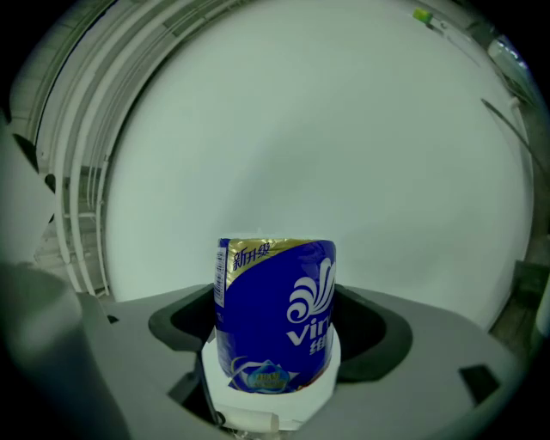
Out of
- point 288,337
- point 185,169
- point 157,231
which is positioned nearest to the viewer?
point 288,337

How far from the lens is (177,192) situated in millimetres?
295

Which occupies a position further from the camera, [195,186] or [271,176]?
[195,186]

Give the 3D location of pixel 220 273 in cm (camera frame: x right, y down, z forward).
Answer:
(-3.6, 3.5, 7.8)

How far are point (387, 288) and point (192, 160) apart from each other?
49.5 centimetres

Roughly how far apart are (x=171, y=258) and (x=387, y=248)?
511 millimetres

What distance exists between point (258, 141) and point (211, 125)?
15.2cm

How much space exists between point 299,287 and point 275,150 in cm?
22.0

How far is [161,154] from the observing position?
0.323 meters

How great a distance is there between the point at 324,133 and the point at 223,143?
208 mm

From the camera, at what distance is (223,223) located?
253mm

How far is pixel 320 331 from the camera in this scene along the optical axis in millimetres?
75

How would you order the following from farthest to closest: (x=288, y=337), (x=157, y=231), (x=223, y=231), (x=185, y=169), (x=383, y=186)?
(x=157, y=231) → (x=185, y=169) → (x=223, y=231) → (x=383, y=186) → (x=288, y=337)

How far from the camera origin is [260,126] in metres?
0.222

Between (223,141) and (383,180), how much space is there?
31.9 cm

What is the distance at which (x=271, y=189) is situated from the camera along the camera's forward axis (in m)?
0.222

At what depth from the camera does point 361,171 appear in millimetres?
178

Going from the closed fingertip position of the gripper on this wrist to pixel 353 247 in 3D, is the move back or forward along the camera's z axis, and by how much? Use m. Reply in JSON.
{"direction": "forward", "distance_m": 0.081}

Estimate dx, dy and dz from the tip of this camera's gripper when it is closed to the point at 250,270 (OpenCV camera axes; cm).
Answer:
(-0.7, -2.5, -3.6)

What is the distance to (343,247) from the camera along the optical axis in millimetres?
192

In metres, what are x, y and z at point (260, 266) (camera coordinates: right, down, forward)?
(-0.008, 0.026, 0.070)

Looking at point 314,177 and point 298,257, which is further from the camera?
point 314,177

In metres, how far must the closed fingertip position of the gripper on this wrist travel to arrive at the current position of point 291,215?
0.129

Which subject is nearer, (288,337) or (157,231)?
(288,337)

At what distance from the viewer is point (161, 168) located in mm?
320

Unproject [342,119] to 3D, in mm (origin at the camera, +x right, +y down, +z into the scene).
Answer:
(119, -178, 179)

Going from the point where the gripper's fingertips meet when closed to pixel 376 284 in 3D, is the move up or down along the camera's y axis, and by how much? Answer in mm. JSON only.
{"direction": "down", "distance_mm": 58}
